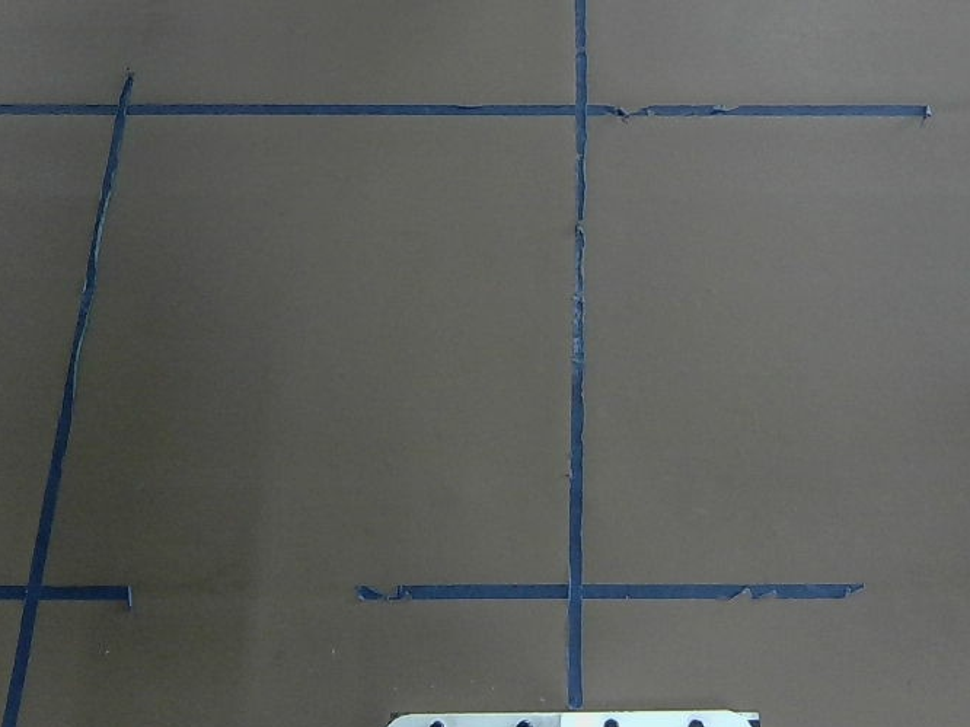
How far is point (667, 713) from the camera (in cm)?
71.7
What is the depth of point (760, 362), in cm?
81.8
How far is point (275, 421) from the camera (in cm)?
79.7
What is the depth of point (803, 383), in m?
0.815
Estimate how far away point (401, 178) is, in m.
0.874
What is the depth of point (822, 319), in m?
0.830
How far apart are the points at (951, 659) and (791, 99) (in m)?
0.469
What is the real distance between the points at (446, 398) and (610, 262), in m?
0.175
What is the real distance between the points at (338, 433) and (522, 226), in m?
0.224
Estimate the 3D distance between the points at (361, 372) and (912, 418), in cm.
44.3
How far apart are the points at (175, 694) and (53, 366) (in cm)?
27.6
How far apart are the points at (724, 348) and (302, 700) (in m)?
0.409
